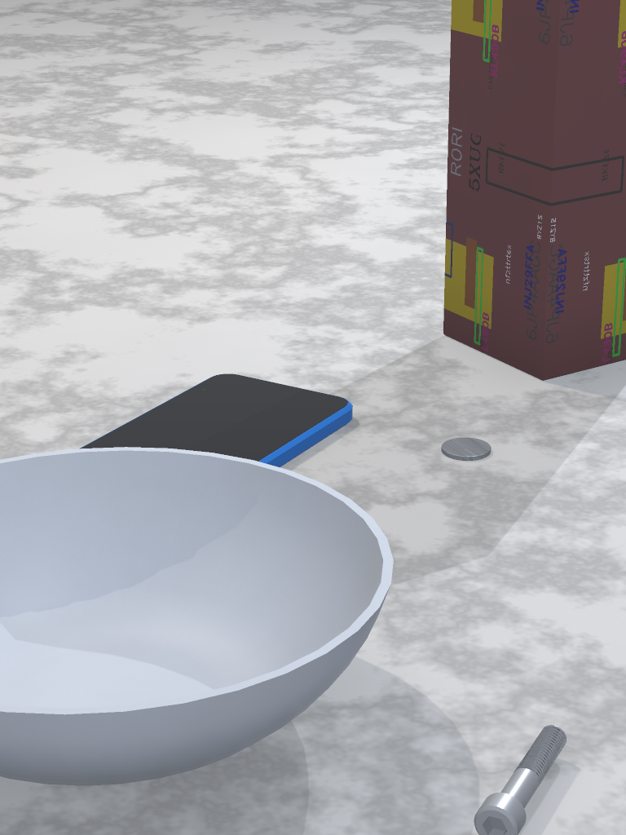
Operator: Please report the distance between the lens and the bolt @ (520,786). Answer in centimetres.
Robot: 51.5
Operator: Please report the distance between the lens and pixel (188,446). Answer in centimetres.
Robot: 74.2
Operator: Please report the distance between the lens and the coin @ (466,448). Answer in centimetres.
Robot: 75.5
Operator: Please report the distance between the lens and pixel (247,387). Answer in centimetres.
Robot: 80.2
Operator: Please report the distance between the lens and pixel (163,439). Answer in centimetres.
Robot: 74.8
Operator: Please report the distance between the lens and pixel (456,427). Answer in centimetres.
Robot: 78.1
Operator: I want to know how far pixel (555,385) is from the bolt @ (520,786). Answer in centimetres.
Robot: 33.6
